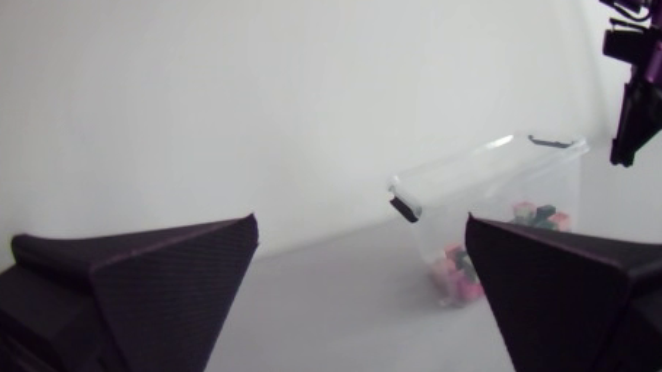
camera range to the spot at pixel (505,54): 75 cm.
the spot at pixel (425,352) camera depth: 37 cm.
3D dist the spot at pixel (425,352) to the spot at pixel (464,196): 20 cm.
